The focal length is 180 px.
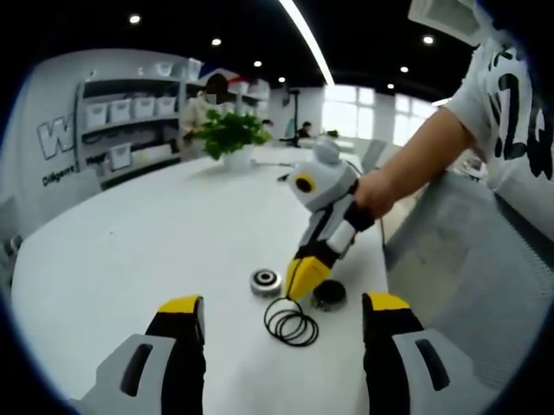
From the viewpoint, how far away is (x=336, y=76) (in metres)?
4.01

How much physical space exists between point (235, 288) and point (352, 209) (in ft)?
0.59

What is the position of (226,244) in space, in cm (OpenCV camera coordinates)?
(-9.9, 5.7, 32.2)

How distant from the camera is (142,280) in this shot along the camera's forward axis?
21.3cm

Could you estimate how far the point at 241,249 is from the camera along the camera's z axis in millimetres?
309

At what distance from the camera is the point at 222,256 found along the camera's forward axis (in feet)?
0.95

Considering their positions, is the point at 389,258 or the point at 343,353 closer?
the point at 343,353

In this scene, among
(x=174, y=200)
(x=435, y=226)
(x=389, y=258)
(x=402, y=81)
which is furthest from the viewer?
(x=402, y=81)

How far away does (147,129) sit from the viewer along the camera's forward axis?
1.96 metres

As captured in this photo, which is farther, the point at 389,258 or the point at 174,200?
the point at 174,200

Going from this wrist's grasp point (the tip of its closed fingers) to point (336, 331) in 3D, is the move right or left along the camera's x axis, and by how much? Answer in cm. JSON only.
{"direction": "right", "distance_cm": 5.9}

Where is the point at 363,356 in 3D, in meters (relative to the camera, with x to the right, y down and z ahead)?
(0.086, 0.151, 0.135)

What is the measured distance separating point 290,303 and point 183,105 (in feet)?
8.58

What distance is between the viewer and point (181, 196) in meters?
0.54

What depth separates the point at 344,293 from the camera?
20.2 cm

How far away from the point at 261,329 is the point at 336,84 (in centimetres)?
568.1

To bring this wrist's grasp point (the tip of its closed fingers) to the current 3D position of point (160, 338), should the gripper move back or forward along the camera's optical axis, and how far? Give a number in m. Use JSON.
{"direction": "back", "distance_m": 0.062}

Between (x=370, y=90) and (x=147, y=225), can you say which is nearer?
(x=147, y=225)

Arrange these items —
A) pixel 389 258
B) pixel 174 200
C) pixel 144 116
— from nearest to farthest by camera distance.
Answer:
1. pixel 389 258
2. pixel 174 200
3. pixel 144 116

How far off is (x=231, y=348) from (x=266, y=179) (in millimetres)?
637

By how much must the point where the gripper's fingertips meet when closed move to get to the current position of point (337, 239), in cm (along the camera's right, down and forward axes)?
(5.3, -3.1, 6.4)

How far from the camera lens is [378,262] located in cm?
27.8

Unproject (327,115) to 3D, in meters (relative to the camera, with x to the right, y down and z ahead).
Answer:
(1.305, -2.731, 4.546)

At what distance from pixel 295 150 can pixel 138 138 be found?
222.0 centimetres

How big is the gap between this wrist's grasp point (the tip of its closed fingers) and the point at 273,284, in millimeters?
109

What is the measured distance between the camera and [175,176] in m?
0.80

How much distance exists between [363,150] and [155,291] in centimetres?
528.6
